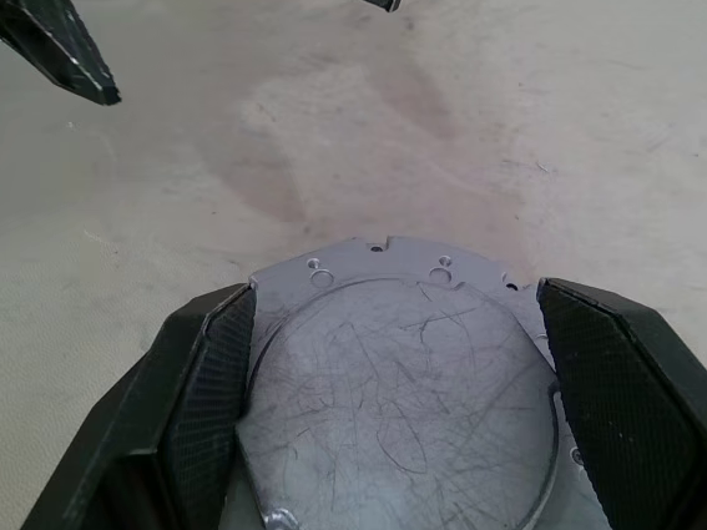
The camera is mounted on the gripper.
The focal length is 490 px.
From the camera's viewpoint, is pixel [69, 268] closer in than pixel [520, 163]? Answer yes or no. Yes
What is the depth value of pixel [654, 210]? Approx. 15.8 cm
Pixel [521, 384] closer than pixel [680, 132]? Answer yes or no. Yes
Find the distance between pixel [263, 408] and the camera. Approx. 8.6 cm
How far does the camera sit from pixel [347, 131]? Approx. 18.3 cm
